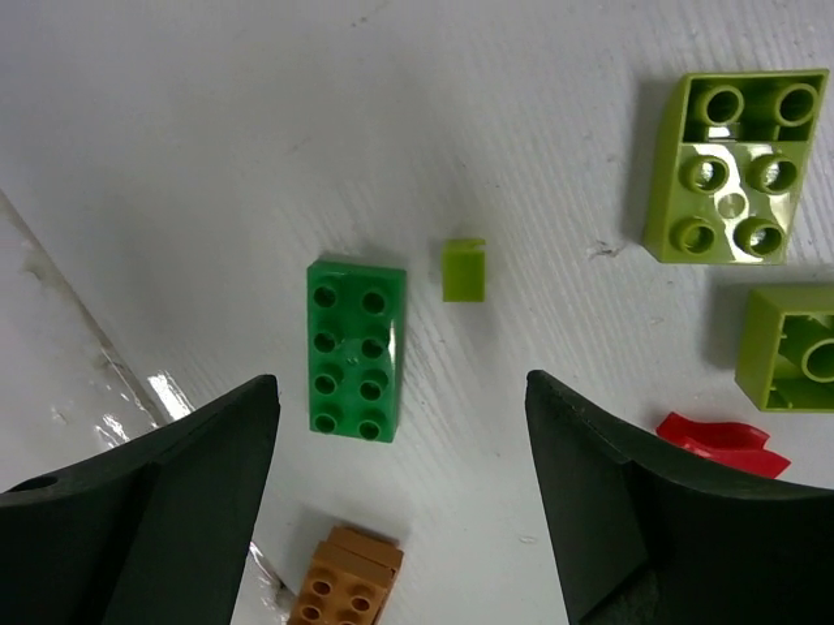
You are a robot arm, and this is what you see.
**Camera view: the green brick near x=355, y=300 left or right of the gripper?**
left

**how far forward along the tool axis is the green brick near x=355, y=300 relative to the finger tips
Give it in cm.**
3.0

